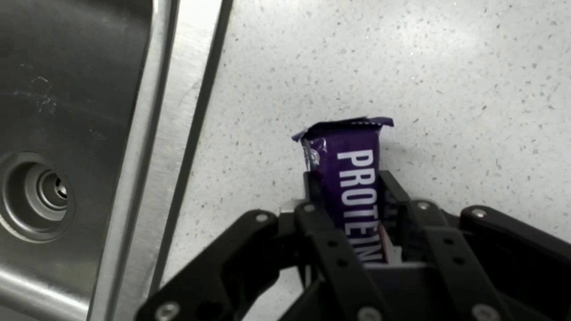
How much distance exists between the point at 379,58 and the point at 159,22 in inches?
5.63

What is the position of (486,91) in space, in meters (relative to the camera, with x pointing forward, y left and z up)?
(0.195, -0.119, 0.039)

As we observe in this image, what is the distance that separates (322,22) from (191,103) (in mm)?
99

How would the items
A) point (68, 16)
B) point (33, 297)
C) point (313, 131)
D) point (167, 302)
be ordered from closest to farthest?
point (167, 302) → point (313, 131) → point (68, 16) → point (33, 297)

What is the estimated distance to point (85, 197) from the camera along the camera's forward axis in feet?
1.29

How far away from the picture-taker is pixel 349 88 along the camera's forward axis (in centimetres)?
20.5

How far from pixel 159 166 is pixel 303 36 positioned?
0.13m

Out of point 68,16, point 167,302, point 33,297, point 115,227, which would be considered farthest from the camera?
point 33,297

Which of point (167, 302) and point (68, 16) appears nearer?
point (167, 302)

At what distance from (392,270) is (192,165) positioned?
166 millimetres

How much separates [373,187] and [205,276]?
0.300 ft

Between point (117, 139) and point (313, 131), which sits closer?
point (313, 131)

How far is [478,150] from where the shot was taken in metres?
0.20

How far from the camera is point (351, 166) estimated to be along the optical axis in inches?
6.02

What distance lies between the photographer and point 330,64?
0.667 feet

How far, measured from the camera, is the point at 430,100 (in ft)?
0.66

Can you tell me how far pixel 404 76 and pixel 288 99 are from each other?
73 millimetres

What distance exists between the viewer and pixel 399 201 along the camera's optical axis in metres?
0.13

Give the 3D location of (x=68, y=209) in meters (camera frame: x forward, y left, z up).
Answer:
(0.402, 0.272, -0.065)

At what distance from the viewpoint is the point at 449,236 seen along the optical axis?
3.89 inches

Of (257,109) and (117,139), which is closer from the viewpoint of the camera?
(257,109)

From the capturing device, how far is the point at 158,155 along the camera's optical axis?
0.22m

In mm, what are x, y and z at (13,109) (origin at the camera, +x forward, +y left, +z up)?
(380, 321, 56)
